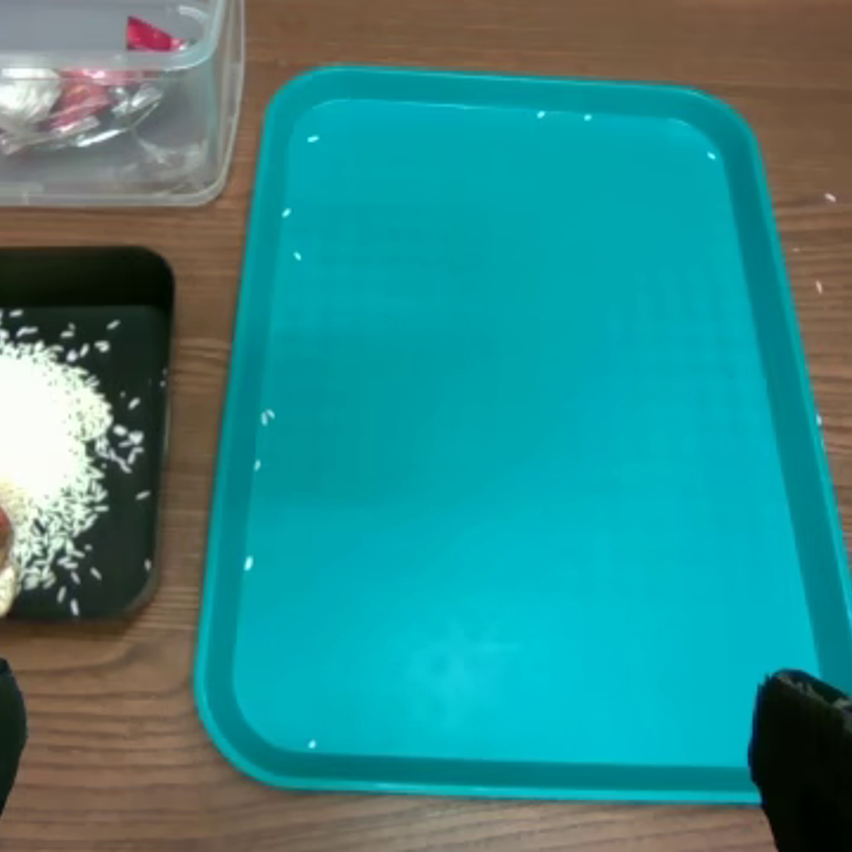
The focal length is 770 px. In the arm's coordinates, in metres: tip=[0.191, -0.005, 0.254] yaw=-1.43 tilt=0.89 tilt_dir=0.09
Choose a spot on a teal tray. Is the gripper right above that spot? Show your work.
Teal tray: at (526, 554)
Spot straight below the gripper: (348, 754)
Error right in the picture ≈ 0.083 m
Error up in the picture ≈ 0.090 m
Picture right, in the arm's axes = (cos(yaw), sin(yaw)) = (cos(-1.43), sin(-1.43)) = (0.140, -0.990)
Picture up, in the arm's axes = (-sin(yaw), cos(yaw)) = (0.990, 0.140)
Move = error right * picture right + error up * picture up = 0.083 * (0.140, -0.990) + 0.090 * (0.990, 0.140) = (0.101, -0.070) m
New position = tip + move = (0.191, -0.005) + (0.101, -0.070) = (0.292, -0.075) m
Distance to move = sqrt(0.101^2 + (-0.070)^2) = 0.123 m
Lined up (within 0.02 m)? 0.123 >= 0.02, so no
